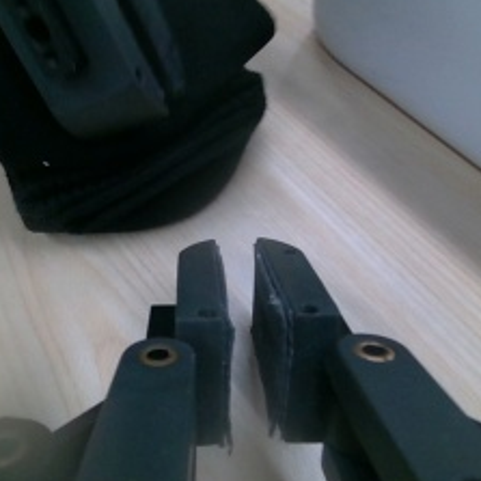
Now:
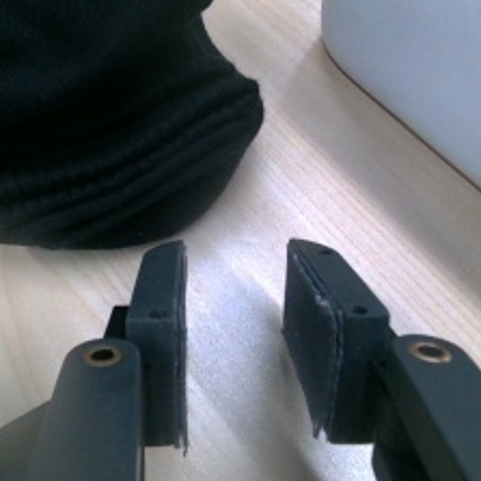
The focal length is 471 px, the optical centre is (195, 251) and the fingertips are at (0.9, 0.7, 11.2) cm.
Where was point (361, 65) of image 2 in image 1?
[352, 51]
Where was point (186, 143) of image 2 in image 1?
[199, 131]
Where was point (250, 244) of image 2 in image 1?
[252, 217]
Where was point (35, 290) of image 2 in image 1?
[59, 271]
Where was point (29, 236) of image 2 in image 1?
[59, 223]
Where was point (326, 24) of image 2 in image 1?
[318, 17]
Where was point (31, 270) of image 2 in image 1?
[54, 252]
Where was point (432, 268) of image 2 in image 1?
[423, 232]
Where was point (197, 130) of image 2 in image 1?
[208, 119]
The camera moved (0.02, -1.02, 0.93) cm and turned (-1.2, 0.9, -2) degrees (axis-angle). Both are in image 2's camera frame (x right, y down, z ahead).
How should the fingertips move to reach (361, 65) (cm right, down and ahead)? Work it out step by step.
In image 1: (352, 51)
Lens distortion: small
Corrected for the turn = (352, 51) rotated by (1.2, -0.9, 2) degrees = (352, 46)
Disparity in y = 46 − 65 = -19 px
Pixels from centre = 46 − 251 = -205 px
Depth = (focal length × move down − pixels from centre × move ahead) / disparity = (471 × (-1.02) − (-205) × 0.93) / (-19) = (-480.42 − (-190.65)) / (-19) = -289.77 / (-19) = 15.3 cm
Right of the camera = (x − centre x) × depth / focal length = (361 − 195) × 15.3 / 471 = 5.4 cm
Down from the camera = (y − centre y) × depth / focal length = (65 − 251) × 15.3 / 471 = -6.0 cm
Offset = (right, down, depth) − fingertips = (5.4, -6.0, 15.3) − (0.9, 0.7, 11.2) = (4.5, -6.7, 4.1) cm
If I closed now, would that point be between the fingertips? no
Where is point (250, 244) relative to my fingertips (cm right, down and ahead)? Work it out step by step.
In image 1: (252, 217)
Lens distortion: small
Corrected for the turn = (252, 217) rotated by (1.2, -0.9, 2) degrees = (246, 209)
Disparity in y = 209 − 244 = -35 px
Pixels from centre = 209 − 251 = -42 px
Depth = (focal length × move down − pixels from centre × move ahead) / disparity = (471 × (-1.02) − (-42) × 0.93) / (-35) = (-480.42 − (-39.06)) / (-35) = -441.36 / (-35) = 12.6 cm
Right of the camera = (x − centre x) × depth / focal length = (250 − 195) × 12.6 / 471 = 1.5 cm
Down from the camera = (y − centre y) × depth / focal length = (244 − 251) × 12.6 / 471 = -0.2 cm
Offset = (right, down, depth) − fingertips = (1.5, -0.2, 12.6) − (0.9, 0.7, 11.2) = (0.6, -0.9, 1.4) cm
If I closed now, would that point be between the fingertips? no
